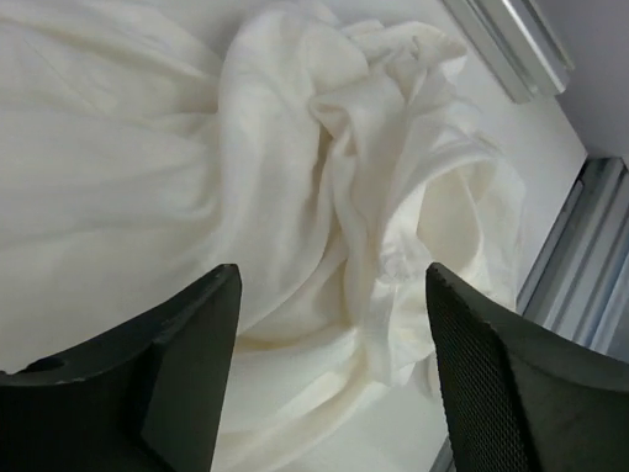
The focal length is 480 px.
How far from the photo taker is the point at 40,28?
0.176 meters

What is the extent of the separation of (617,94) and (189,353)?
1.362 ft

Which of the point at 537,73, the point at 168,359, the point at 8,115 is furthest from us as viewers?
the point at 537,73

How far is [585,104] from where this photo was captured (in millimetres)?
404

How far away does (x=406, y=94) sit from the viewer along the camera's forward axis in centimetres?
24.2

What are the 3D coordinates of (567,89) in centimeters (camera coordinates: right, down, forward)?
(21.7, -12.5, 39.8)

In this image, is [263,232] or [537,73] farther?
[537,73]

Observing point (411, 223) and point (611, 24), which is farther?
point (611, 24)

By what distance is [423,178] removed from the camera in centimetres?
18.8

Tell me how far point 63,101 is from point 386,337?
145 mm

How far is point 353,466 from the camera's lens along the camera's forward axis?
285 millimetres

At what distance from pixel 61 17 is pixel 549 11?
1.099 feet

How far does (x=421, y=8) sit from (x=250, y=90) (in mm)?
175

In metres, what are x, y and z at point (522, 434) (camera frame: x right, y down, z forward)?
(0.033, 0.031, 0.076)

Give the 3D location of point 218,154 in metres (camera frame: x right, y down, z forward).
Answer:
(-0.036, -0.031, 0.181)

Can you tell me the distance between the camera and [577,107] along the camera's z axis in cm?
41.1

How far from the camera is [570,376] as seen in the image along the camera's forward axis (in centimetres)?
6.5

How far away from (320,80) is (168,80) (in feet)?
0.233

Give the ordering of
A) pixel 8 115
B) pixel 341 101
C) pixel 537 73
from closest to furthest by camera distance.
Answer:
pixel 8 115 < pixel 341 101 < pixel 537 73

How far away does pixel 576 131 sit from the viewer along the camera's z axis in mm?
434

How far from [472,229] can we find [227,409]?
0.123 m

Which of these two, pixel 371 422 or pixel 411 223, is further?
pixel 371 422

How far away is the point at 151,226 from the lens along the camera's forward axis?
16.5cm
